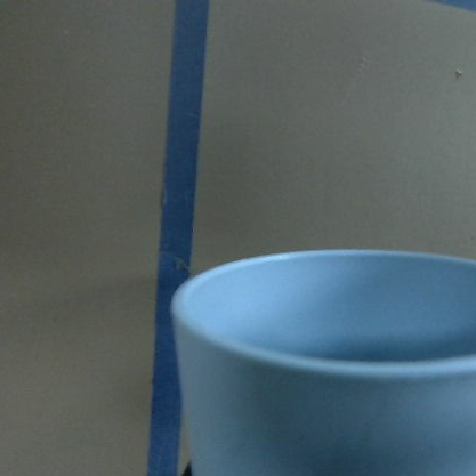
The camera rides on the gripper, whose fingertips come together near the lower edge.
In the eye-in-hand camera, the up/down gap between the gripper's aim and the cup @ (370, 400) is 1.6 inches up.
